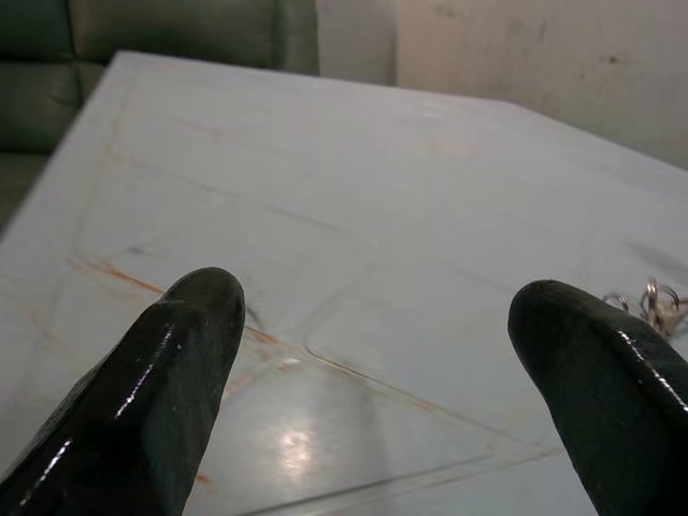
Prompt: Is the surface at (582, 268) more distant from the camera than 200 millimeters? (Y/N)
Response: Y

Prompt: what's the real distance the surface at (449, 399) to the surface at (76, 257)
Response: around 19.4 centimeters

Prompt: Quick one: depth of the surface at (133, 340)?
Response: around 6.8 centimeters

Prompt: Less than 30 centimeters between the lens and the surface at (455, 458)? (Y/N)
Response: Y

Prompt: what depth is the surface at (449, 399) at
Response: around 18.0 centimeters

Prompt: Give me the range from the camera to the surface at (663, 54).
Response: around 84.0 centimeters

